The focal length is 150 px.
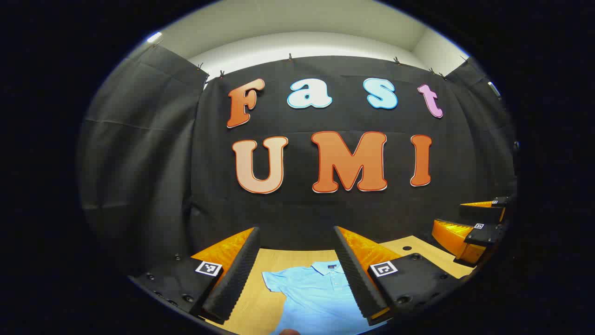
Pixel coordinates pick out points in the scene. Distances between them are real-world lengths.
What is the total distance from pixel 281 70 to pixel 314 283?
1344mm

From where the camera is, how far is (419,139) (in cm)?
60.7

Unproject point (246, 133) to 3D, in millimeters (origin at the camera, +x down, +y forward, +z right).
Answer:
(-255, 813, -301)

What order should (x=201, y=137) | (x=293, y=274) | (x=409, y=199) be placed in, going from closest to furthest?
(x=293, y=274) < (x=409, y=199) < (x=201, y=137)

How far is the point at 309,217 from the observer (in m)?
0.728

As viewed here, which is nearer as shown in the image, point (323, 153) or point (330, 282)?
point (330, 282)

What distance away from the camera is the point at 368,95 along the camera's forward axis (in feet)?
2.230

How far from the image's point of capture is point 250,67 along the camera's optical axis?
83.8cm

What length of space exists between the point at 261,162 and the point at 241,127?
0.964ft

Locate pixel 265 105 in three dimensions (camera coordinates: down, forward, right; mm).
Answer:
(-447, 794, -189)

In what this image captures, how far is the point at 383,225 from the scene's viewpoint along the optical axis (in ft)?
2.169

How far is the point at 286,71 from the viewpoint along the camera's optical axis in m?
0.780

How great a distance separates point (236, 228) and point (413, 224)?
106.3 cm

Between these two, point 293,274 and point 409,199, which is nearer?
point 293,274

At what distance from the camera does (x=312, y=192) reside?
72.5cm

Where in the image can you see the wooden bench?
(261, 298)

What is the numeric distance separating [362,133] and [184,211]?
1.104 meters

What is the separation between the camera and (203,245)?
675mm
